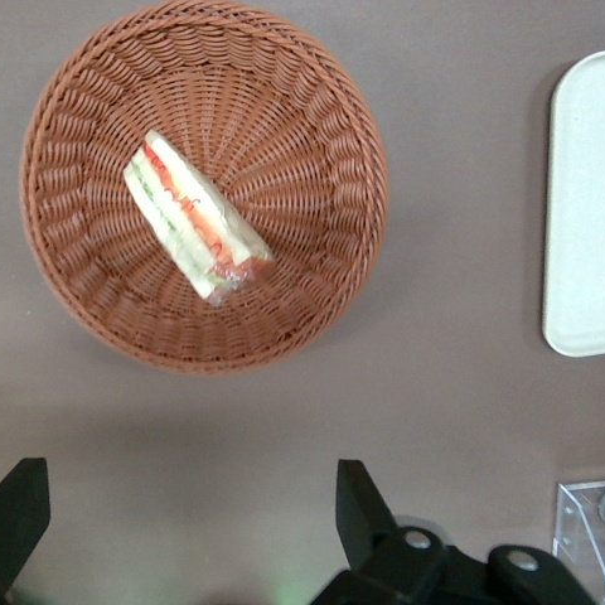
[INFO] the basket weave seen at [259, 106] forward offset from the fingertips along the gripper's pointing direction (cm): 27
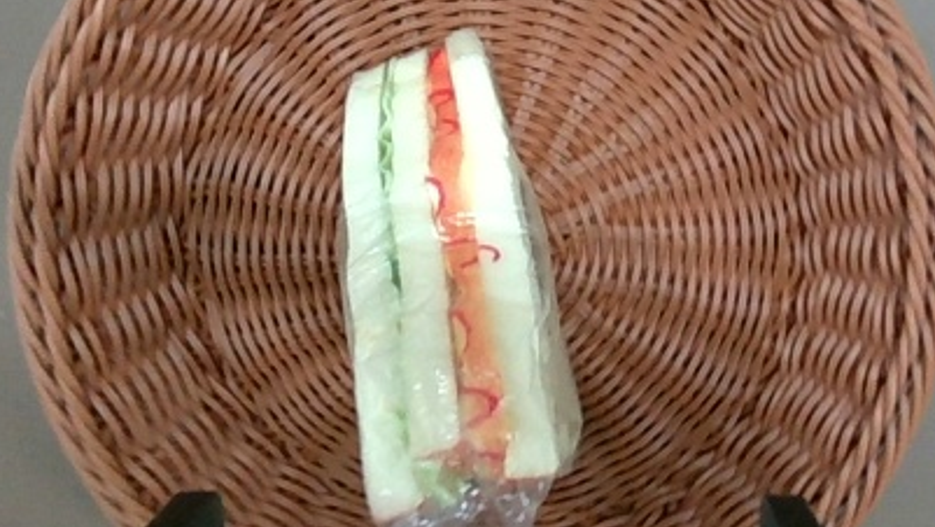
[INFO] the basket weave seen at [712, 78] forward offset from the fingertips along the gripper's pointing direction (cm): 16
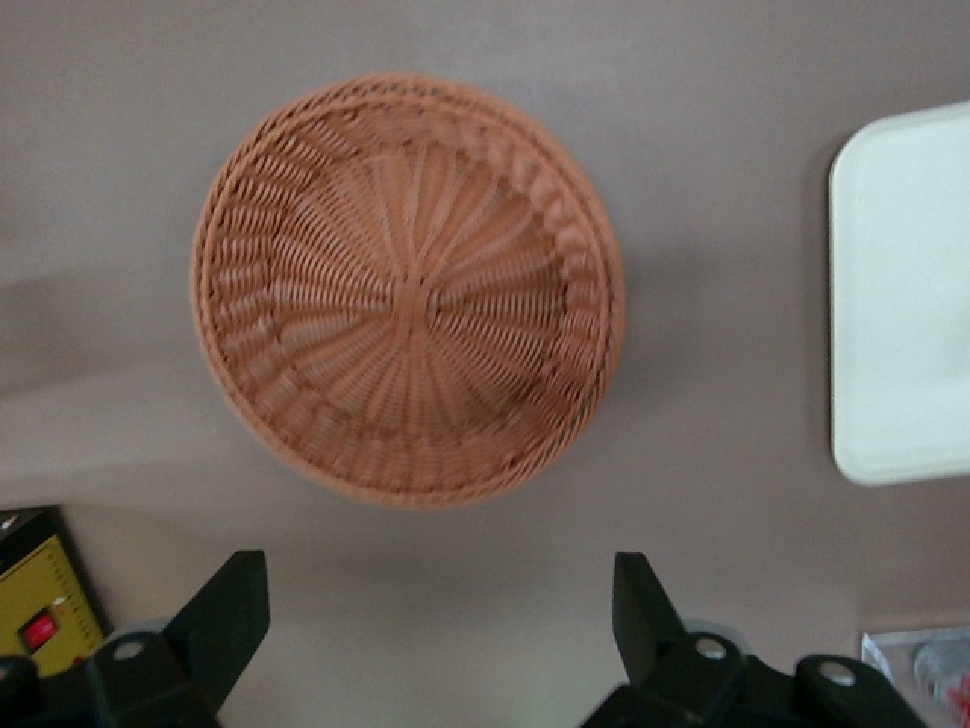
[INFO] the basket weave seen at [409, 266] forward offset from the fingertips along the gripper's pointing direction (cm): 28
